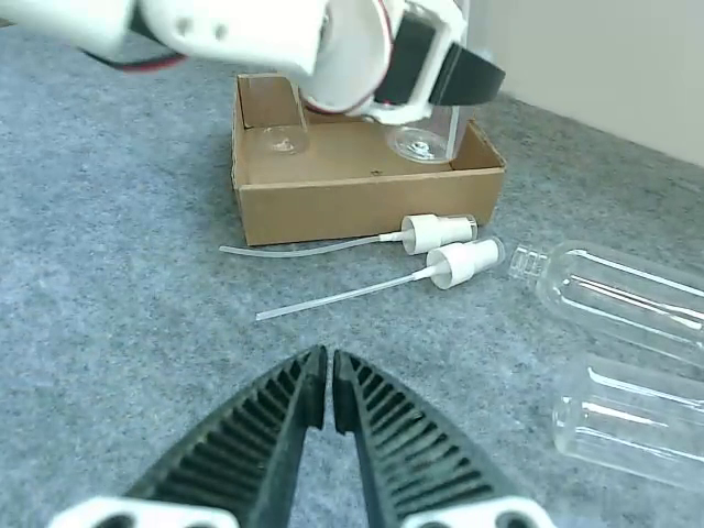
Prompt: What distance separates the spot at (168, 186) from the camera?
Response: Roughly 33.3 centimetres

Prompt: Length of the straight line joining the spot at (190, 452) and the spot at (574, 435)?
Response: Roughly 17.8 centimetres

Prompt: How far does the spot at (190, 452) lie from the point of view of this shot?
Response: Roughly 8.8 centimetres

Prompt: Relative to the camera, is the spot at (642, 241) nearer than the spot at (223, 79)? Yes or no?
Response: Yes

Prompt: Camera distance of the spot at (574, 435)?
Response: Roughly 21.3 centimetres

